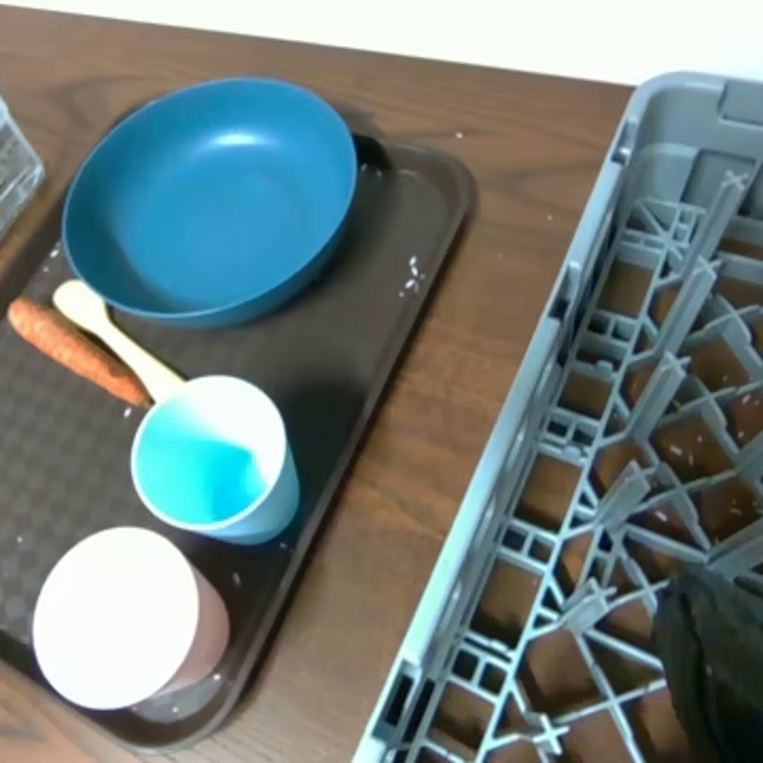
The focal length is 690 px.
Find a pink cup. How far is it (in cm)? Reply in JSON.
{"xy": [130, 613], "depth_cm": 30.5}
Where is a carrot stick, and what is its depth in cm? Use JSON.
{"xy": [41, 327], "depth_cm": 45.9}
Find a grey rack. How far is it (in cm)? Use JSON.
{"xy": [742, 422], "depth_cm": 35.5}
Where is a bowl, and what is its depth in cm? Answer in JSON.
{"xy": [210, 193], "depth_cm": 50.9}
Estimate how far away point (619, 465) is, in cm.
36.2
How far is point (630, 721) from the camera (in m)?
0.31
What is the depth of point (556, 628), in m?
0.33
